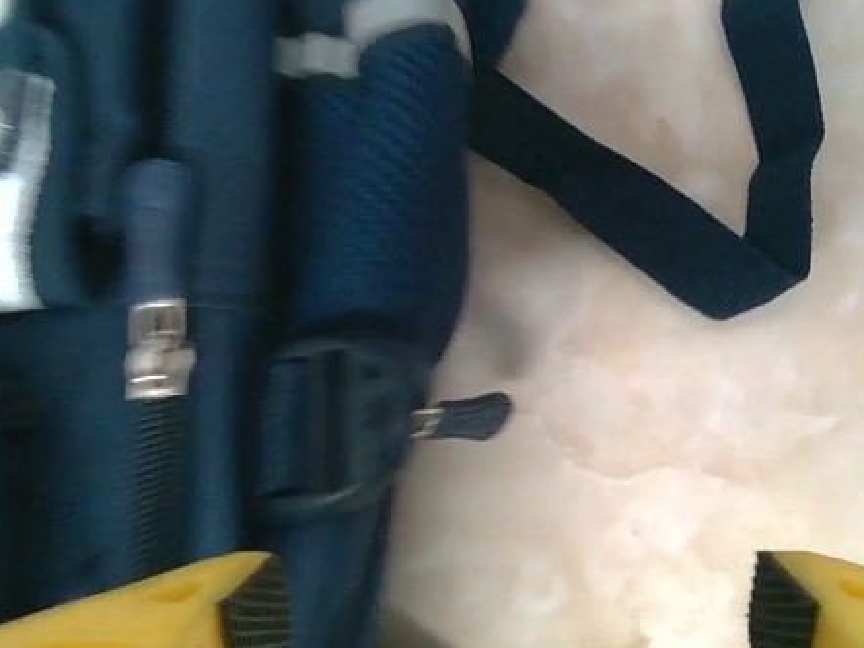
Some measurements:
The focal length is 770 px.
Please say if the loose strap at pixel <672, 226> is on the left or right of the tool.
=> For alignment with the loose strap at pixel <672, 226>, the direction of travel is right.
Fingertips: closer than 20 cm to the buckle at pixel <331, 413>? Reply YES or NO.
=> YES
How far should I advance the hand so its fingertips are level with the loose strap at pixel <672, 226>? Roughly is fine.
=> In the gripper's forward direction, the gap from the tips to the loose strap at pixel <672, 226> measures 14 cm.
